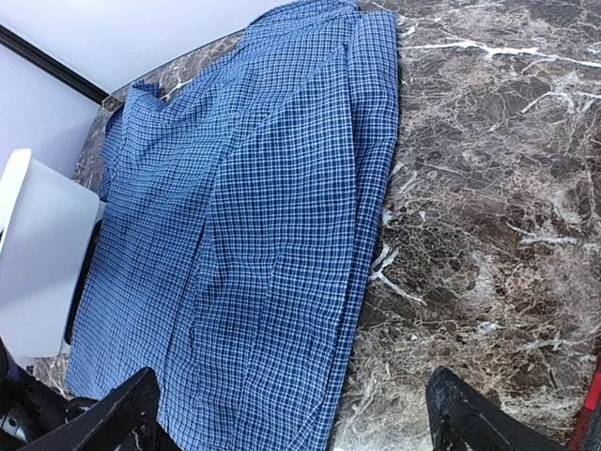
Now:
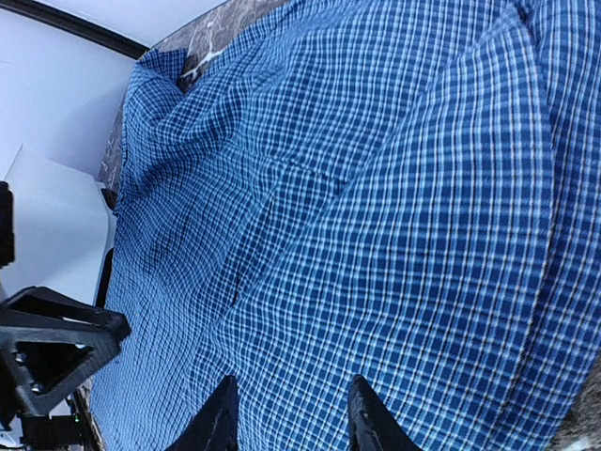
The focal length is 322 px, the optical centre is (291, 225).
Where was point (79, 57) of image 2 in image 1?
[54, 95]
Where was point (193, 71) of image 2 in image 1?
[167, 96]
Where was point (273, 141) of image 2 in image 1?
[235, 106]
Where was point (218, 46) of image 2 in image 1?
[185, 79]
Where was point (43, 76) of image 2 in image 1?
[25, 105]
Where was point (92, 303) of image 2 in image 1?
[79, 267]
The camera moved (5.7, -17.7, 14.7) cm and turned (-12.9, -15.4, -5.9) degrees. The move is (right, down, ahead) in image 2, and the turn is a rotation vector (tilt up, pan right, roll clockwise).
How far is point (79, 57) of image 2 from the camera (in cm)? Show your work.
In image 1: (54, 95)
Lens distortion: too large to triangulate
Depth ≈ 50.1 cm
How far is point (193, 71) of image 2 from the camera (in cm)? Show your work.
In image 1: (167, 96)
Lens distortion: too large to triangulate
Depth ≈ 32.7 cm
